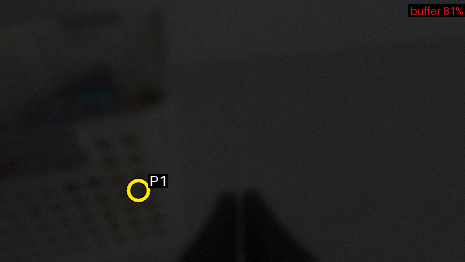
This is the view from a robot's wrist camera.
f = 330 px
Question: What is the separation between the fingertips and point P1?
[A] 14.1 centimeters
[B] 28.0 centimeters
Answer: [A] 14.1 centimeters

